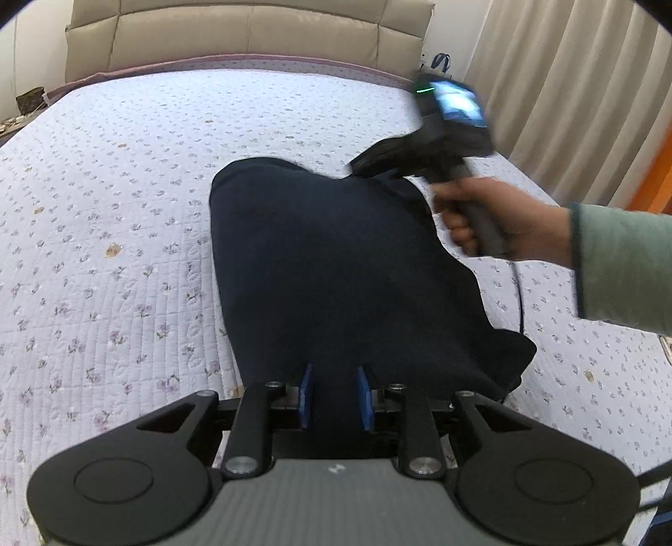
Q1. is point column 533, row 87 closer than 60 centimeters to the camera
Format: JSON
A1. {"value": false}

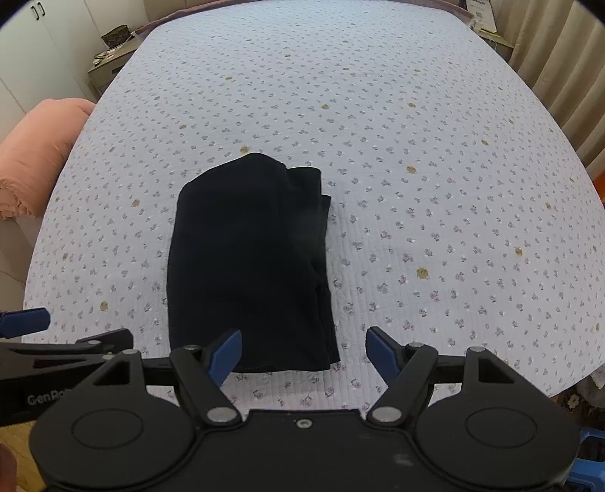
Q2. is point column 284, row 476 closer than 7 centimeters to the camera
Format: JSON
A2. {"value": true}

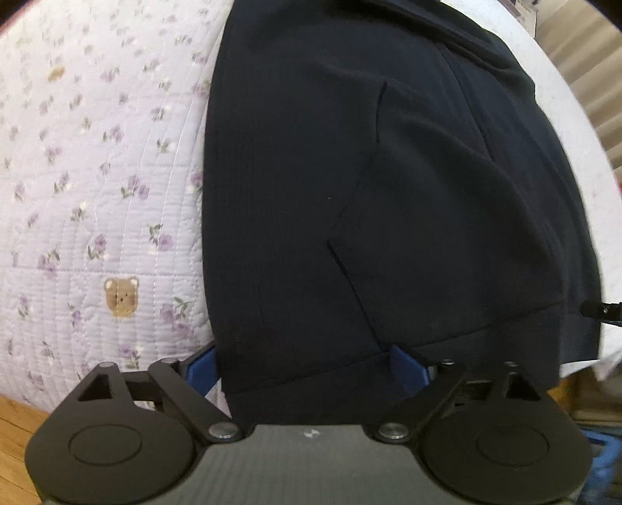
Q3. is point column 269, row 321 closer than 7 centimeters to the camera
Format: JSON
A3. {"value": false}

